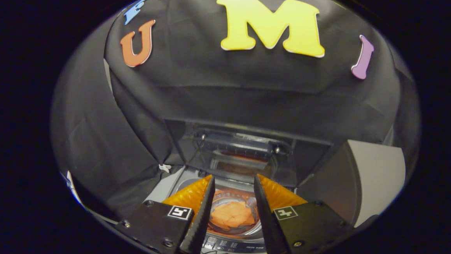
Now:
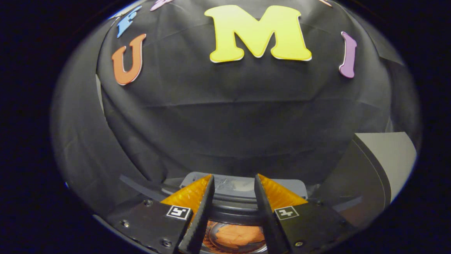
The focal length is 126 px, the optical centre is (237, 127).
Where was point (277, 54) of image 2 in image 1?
[289, 47]
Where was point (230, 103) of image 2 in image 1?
[238, 88]
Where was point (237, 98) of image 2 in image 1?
[245, 84]
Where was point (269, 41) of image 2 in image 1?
[282, 34]
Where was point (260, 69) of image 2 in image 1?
[270, 59]
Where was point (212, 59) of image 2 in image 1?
[222, 46]
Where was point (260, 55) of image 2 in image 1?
[271, 47]
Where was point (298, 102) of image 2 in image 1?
[304, 94]
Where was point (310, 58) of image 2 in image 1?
[322, 54]
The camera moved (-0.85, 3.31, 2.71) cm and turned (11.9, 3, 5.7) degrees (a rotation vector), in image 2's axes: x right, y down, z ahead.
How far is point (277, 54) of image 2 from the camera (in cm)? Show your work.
Same point in image 1: (289, 47)
Lens distortion: too large to triangulate
Depth by eye: about 35.3 cm
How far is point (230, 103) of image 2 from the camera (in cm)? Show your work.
Same point in image 1: (238, 88)
Lens distortion: too large to triangulate
Depth by eye: about 47.5 cm
